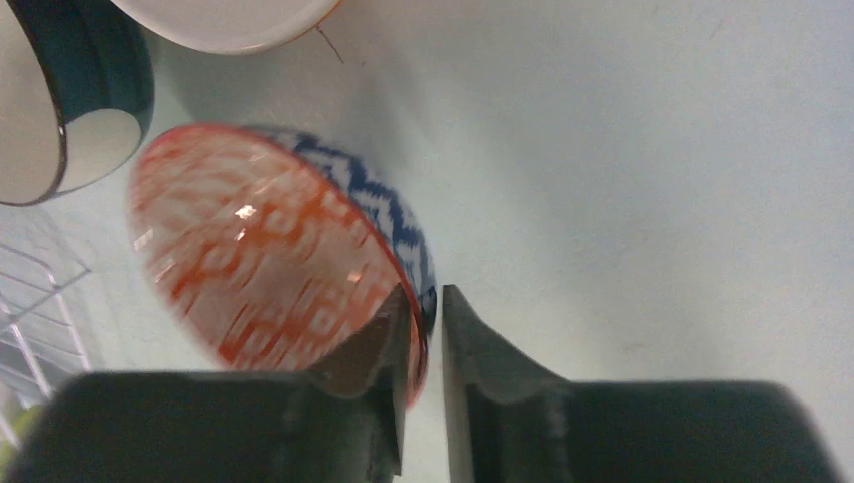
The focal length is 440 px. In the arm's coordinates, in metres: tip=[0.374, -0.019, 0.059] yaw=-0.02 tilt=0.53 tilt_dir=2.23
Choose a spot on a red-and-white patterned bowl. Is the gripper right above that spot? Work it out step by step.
Red-and-white patterned bowl: at (274, 272)
Going straight down, the gripper lands at: (462, 234)
Offset right in the image ≈ -0.072 m
Offset up in the image ≈ -0.012 m
Image right, in the arm's axes = (cos(yaw), sin(yaw)) = (cos(-0.02), sin(-0.02)) = (1.000, -0.020)
Image up, in the arm's axes = (-sin(yaw), cos(yaw)) = (0.020, 1.000)
Move = offset right * image right + offset up * image up = -0.072 * (1.000, -0.020) + (-0.012) * (0.020, 1.000) = (-0.072, -0.011) m
Goal = tip + move = (0.374, -0.019) + (-0.072, -0.011) = (0.302, -0.030) m
Distance to move = sqrt((-0.072)^2 + (-0.011)^2) = 0.073 m
Lined up (within 0.02 m)? 0.073 >= 0.02, so no
